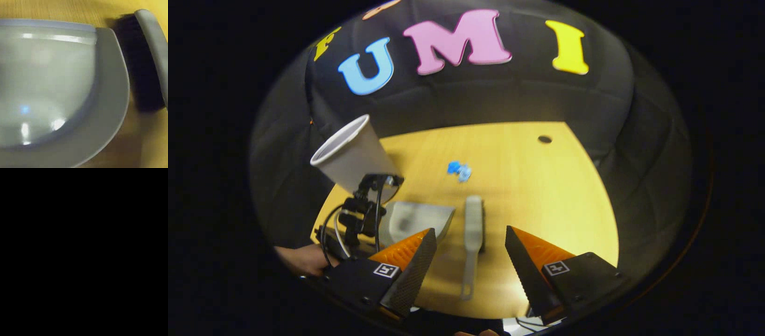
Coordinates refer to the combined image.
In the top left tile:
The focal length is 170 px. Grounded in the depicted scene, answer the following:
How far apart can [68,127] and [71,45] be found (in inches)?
3.55

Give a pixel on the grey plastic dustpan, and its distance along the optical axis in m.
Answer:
[15, 81], 0.142 m

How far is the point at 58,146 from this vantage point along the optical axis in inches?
5.18

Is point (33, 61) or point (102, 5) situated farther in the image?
point (102, 5)

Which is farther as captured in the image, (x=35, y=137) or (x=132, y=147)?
(x=132, y=147)

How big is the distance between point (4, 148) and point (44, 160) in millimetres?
38

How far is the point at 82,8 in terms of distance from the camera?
22.1 cm

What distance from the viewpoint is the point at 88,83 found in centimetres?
16.9

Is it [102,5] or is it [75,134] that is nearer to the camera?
[75,134]

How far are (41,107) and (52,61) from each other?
51 mm

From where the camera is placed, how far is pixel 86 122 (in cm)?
15.2

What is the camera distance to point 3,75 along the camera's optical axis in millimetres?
138

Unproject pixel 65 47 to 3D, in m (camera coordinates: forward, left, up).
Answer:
(0.165, 0.016, 0.040)

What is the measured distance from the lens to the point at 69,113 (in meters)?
0.157

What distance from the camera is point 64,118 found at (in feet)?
0.506

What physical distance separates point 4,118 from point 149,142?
192mm

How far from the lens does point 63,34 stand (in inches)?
6.40

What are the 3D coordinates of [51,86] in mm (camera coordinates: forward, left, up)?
(155, 30, -3)
